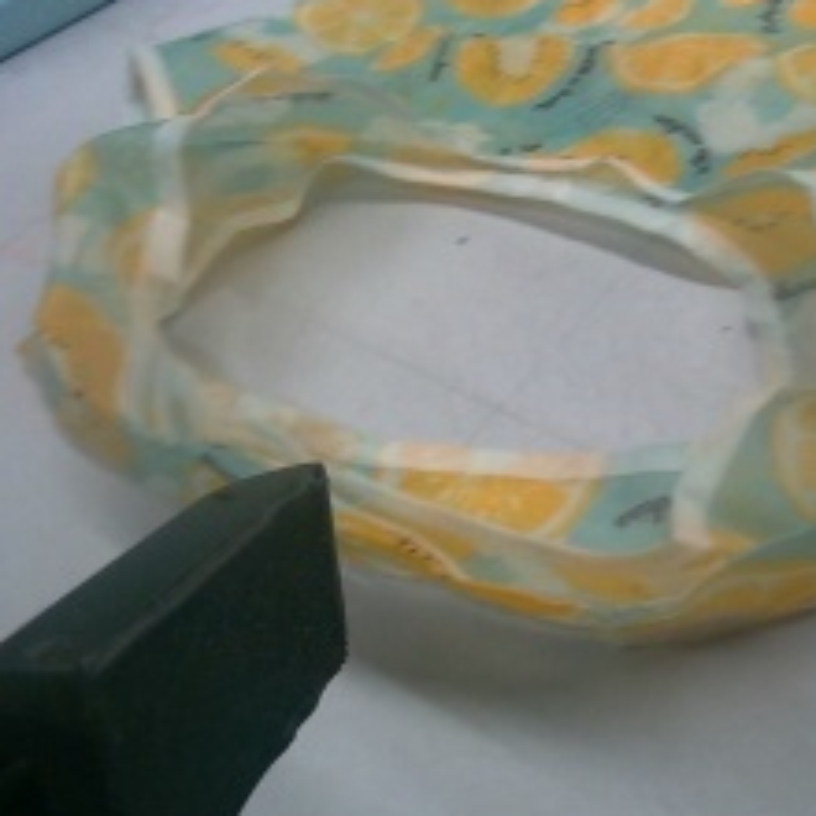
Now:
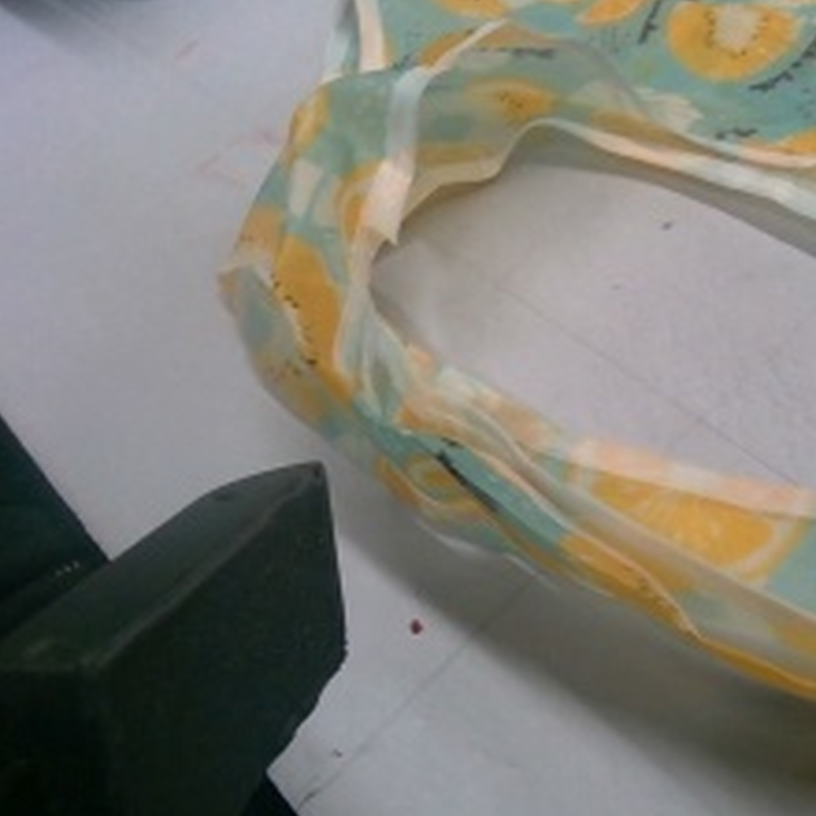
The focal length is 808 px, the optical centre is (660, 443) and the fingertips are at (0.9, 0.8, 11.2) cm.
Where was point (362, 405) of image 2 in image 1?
[157, 441]
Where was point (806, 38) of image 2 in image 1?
[580, 56]
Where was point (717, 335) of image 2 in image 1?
[512, 331]
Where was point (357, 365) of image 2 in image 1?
[149, 404]
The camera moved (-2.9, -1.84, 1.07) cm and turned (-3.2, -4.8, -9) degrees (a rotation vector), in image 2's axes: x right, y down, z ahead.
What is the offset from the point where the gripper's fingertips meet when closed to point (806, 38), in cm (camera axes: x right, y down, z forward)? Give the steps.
Same point in image 1: (580, 56)
Lens distortion: small
With the camera's turn undone = (580, 56) rotated by (3.2, 4.8, 9) degrees = (713, -3)
Disparity in x = 713 - 806 = -93 px
Pixels from centre = 713 - 660 = 53 px
Depth = (focal length * move right - pixels from centre * move ahead) / disparity = (808 * (-2.9) - 53 * 1.07) / (-93) = (-2343.2 - 56.71) / (-93) = -2399.91 / (-93) = 25.8 cm
Right of the camera = (x - centre x) * depth / focal length = (806 - 660) * 25.8 / 808 = 4.7 cm
Down from the camera = (y - centre y) * depth / focal length = (38 - 443) * 25.8 / 808 = -12.9 cm
From the fingertips = (right, down, depth) - fingertips = (4.7, -12.9, 25.8) - (0.9, 0.8, 11.2) = (3.8, -13.7, 14.6) cm
Between the fingers? no
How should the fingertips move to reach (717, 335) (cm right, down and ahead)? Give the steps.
Same point in image 1: (512, 331)
Lens distortion: small
With the camera's turn undone = (512, 331) rotated by (3.2, 4.8, 9) degrees = (602, 270)
Disparity in x = 602 - 717 = -115 px
Pixels from centre = 602 - 660 = -58 px
Depth = (focal length * move right - pixels from centre * move ahead) / disparity = (808 * (-2.9) - (-58) * 1.07) / (-115) = (-2343.2 - (-62.06)) / (-115) = -2281.14 / (-115) = 19.8 cm
Right of the camera = (x - centre x) * depth / focal length = (717 - 660) * 19.8 / 808 = 1.4 cm
Down from the camera = (y - centre y) * depth / focal length = (335 - 443) * 19.8 / 808 = -2.6 cm
From the fingertips = (right, down, depth) - fingertips = (1.4, -2.6, 19.8) - (0.9, 0.8, 11.2) = (0.5, -3.4, 8.6) cm
Between the fingers? no
